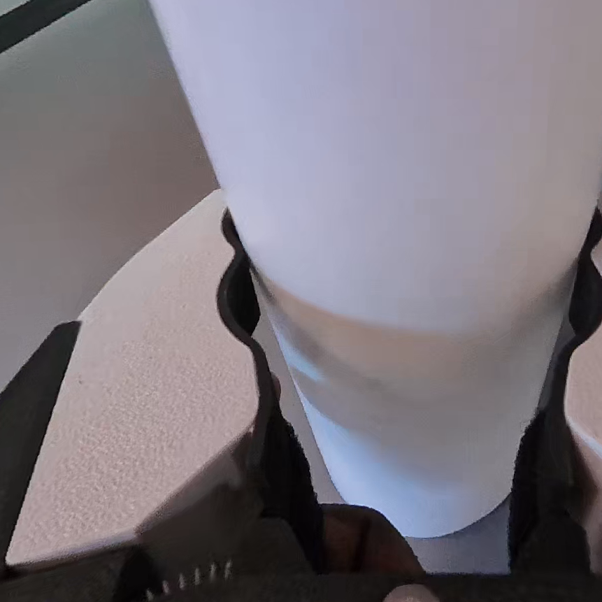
please estimate depth for the spot at (549, 562)
No need to be exact. Reply in plain English. -> The depth of the spot at (549, 562) is 0.06 metres.
Looking at this photo, what's the depth of the spot at (182, 464)? No need to be exact. Reply in plain English. -> In this image, the depth of the spot at (182, 464) is roughly 0.07 metres.
Which would the camera see as farther away: the spot at (15, 172) or the spot at (117, 235)? Reply in plain English. -> As for the spot at (15, 172) and the spot at (117, 235), the farther away is the spot at (15, 172).
How far into the scene is the spot at (587, 506), counting from the camera? No need to be exact. Reply in plain English. -> Along the camera's viewing axis, the spot at (587, 506) is 0.07 metres out.
Next: the spot at (370, 285) or the spot at (391, 73), which is closer to the camera? Reply in plain English. -> Out of the spot at (370, 285) and the spot at (391, 73), closest to the camera is the spot at (391, 73).
Could you work out the distance between the spot at (587, 506) and the spot at (182, 464)? No need to be exact. Reply in plain English. -> Between the spot at (587, 506) and the spot at (182, 464), the distance is 0.05 metres.
